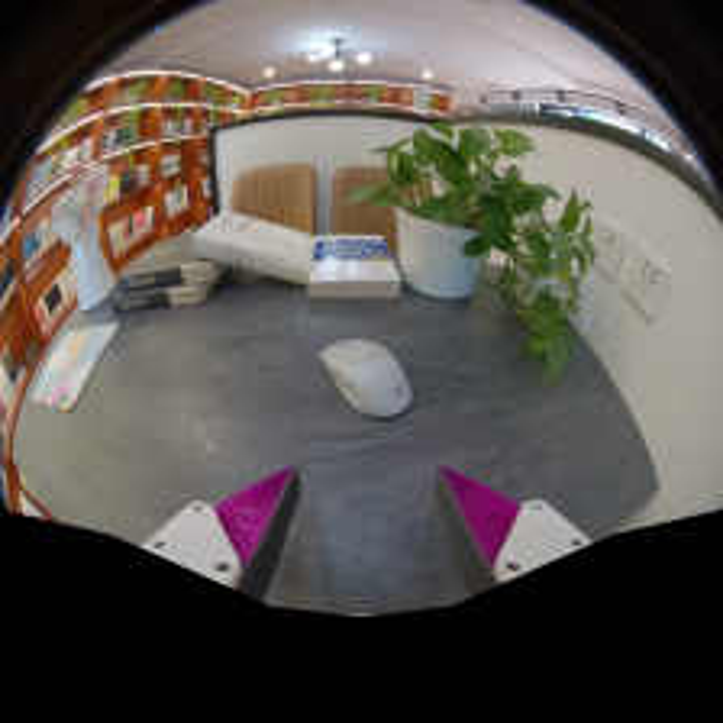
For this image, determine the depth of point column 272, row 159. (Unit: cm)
approximately 106.0cm
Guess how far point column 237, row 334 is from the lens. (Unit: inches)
approximately 13.9in
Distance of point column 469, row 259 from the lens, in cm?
approximately 37.8cm
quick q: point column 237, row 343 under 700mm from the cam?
yes
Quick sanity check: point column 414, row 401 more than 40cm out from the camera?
no
